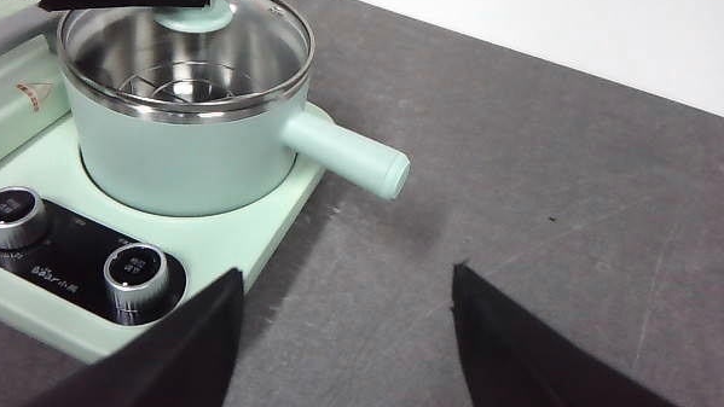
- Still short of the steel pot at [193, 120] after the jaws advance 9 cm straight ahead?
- yes
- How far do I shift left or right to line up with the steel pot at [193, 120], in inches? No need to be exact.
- 3 in left
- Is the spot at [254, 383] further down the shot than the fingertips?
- yes
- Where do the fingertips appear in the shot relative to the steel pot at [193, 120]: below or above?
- below
